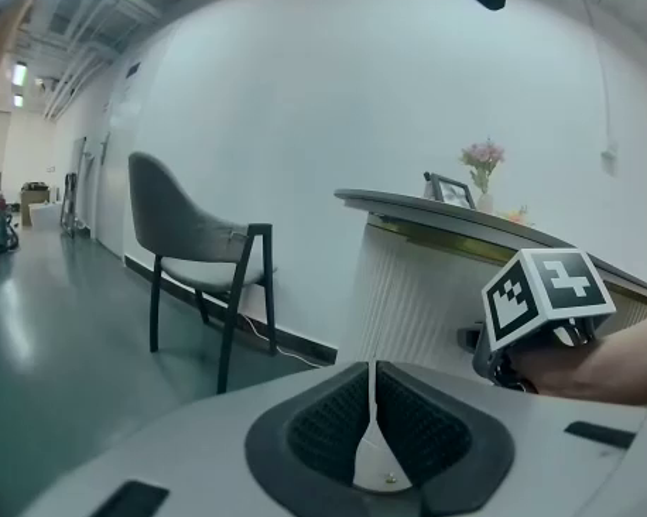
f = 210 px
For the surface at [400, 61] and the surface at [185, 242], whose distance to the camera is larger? the surface at [400, 61]
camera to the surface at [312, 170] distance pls 35.6 inches
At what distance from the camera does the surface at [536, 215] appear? 23.1 inches
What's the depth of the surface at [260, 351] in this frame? 42.8 inches
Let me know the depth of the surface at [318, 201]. 35.9 inches
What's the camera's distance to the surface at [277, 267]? 40.7 inches
